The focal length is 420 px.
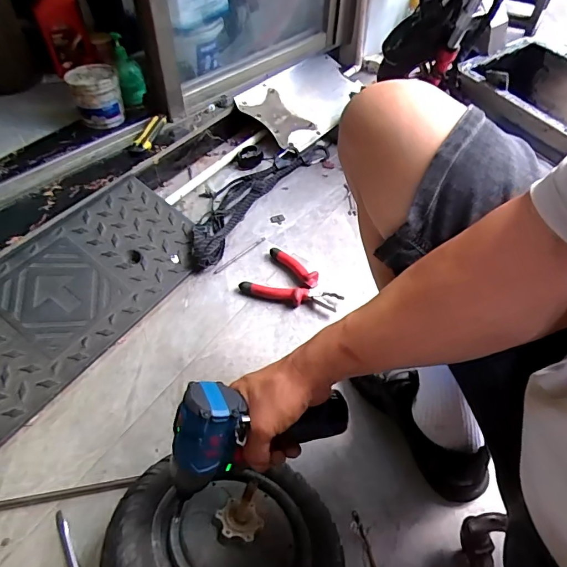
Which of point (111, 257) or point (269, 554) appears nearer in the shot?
point (269, 554)

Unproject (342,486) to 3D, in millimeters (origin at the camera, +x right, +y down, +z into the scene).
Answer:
(82, 283, 590)

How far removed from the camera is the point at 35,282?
2.457ft

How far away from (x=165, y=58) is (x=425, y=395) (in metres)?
0.981

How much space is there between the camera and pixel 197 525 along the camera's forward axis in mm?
450

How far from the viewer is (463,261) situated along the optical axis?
33.0 cm

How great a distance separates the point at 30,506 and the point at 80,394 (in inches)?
6.37

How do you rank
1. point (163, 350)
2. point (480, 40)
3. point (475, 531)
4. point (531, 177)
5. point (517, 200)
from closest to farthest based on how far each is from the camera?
1. point (517, 200)
2. point (531, 177)
3. point (475, 531)
4. point (163, 350)
5. point (480, 40)

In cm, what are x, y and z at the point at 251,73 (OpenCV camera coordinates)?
(-9.1, -59.2, 119.5)

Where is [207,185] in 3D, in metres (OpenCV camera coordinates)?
(-0.182, -0.236, 1.023)

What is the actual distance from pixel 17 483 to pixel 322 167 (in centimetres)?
90.1

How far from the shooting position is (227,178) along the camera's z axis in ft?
3.461

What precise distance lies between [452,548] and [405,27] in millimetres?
1070

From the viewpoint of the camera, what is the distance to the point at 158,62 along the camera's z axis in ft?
3.414

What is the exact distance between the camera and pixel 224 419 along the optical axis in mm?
388

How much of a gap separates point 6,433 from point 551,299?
2.363ft

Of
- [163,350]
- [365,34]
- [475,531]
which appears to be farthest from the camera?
[365,34]

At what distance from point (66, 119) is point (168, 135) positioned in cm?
28.4

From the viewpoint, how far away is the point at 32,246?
30.63 inches

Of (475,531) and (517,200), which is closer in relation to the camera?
(517,200)

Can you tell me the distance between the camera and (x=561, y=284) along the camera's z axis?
0.303 meters

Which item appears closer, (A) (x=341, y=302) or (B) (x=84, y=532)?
(B) (x=84, y=532)

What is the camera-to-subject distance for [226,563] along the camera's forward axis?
422mm
